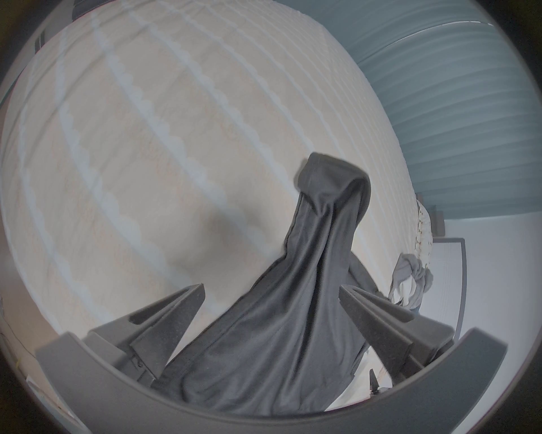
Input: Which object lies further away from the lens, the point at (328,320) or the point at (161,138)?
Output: the point at (328,320)
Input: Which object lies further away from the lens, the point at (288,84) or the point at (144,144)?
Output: the point at (288,84)
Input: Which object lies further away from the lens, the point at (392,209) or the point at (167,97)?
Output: the point at (392,209)
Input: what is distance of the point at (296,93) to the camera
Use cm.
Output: around 19.8 centimetres
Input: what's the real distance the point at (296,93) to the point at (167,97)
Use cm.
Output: around 19.5 centimetres
